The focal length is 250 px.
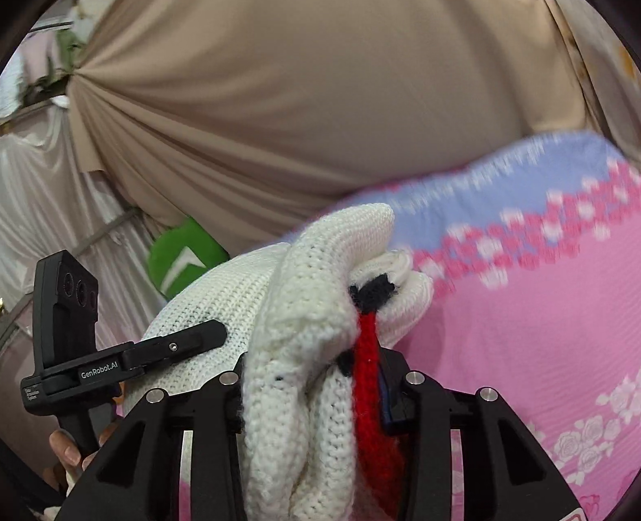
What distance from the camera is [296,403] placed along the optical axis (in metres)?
0.073

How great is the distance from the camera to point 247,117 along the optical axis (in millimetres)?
524

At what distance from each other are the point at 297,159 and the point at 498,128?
0.517 meters

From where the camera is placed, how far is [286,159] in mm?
609

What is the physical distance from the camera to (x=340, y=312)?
8.6cm

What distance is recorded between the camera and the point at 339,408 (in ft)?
0.252

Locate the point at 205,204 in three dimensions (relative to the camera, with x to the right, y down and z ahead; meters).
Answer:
(-0.383, -0.188, 0.766)

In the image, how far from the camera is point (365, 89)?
44.7cm

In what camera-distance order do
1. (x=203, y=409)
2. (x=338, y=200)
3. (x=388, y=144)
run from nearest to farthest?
1. (x=203, y=409)
2. (x=388, y=144)
3. (x=338, y=200)

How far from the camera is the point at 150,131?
23.74 inches

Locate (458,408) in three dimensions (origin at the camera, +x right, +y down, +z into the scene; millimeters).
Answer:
(46, 49, 64)

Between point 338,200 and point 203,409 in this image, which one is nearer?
point 203,409

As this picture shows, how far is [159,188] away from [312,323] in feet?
3.040

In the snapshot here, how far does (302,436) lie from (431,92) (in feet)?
1.994

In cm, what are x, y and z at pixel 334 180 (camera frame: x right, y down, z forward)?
(3.7, -21.0, 63.6)

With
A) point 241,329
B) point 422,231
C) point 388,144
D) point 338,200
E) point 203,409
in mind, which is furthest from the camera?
point 338,200

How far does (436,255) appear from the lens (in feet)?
1.168

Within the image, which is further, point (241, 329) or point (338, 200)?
point (338, 200)

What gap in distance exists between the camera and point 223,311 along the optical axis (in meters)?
0.148

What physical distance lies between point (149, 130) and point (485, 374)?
3.237 ft

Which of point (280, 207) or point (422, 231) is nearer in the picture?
point (422, 231)

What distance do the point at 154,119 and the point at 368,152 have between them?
0.639 metres
